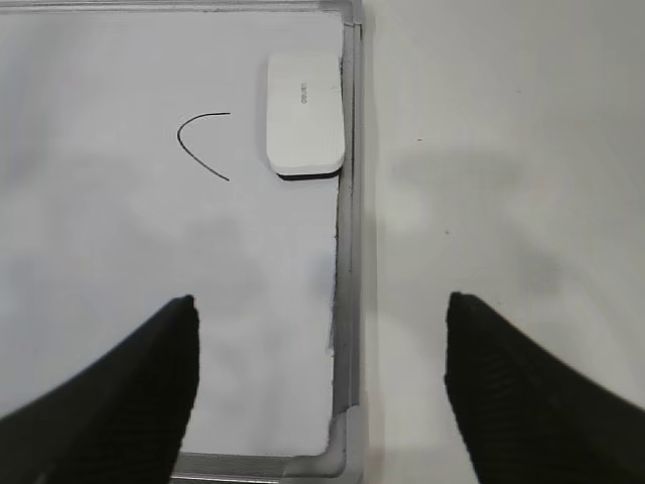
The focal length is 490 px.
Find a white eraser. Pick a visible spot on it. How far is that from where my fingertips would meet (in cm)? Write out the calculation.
Where the fingertips would meet: pixel (320, 327), depth ≈ 12.1 cm
White eraser: pixel (305, 125), depth ≈ 41.2 cm
Forward = object depth - fingertip depth = 41.2 - 12.1 = 29.1 cm
Right of the fingertips ≈ -1.5 cm
Down from the fingertips ≈ -10.7 cm
Total distance = √(forward² + right² + down²) = √(29.1² + (-1.5)² + (-10.7)²) = 31.0 cm
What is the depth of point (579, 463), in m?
0.06
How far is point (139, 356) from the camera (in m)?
0.09
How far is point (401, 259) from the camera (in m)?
0.38
